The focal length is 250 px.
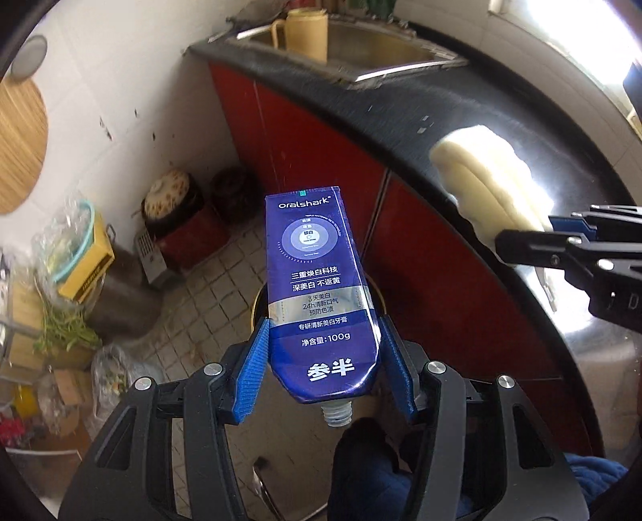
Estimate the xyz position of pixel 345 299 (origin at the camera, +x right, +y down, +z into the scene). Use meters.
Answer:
(0.011, 0.019, 0.117)

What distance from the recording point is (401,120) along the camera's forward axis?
0.244 meters

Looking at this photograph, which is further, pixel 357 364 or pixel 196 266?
pixel 196 266

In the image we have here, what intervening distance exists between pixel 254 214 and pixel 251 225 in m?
0.052

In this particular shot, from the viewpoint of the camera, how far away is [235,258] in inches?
39.70

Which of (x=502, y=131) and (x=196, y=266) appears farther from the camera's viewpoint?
(x=196, y=266)

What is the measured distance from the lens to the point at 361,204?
42.1cm

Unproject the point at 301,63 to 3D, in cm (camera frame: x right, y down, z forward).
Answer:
(-3.4, -32.2, 30.8)

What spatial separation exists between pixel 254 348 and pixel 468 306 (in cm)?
33.2

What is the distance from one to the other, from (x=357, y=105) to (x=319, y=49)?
0.381 metres

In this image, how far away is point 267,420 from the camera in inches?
29.54

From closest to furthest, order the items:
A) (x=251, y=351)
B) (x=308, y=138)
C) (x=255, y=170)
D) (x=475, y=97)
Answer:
1. (x=251, y=351)
2. (x=475, y=97)
3. (x=308, y=138)
4. (x=255, y=170)

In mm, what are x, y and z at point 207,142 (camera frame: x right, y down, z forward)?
(-466, -479, 845)

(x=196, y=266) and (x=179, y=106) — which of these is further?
(x=196, y=266)

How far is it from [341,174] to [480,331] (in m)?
0.350

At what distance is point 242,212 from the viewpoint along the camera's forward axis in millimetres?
987

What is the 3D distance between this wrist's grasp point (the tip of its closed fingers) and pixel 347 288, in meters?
0.027

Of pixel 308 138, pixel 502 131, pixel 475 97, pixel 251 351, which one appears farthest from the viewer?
pixel 308 138

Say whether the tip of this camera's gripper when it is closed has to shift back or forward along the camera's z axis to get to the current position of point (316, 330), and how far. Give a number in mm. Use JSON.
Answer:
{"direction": "back", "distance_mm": 21}

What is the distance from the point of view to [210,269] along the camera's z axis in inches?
38.98

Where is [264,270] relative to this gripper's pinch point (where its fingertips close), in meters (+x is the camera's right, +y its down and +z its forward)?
(-0.235, 0.006, 0.855)

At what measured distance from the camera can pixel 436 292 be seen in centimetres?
37.9

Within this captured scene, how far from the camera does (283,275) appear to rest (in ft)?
0.418

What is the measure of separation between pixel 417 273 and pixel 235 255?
2.661 ft

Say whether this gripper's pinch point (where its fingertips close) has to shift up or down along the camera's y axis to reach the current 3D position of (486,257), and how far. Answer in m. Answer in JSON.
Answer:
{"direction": "up", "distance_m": 0.037}

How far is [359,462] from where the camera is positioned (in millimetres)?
349

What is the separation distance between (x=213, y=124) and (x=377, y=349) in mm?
1007
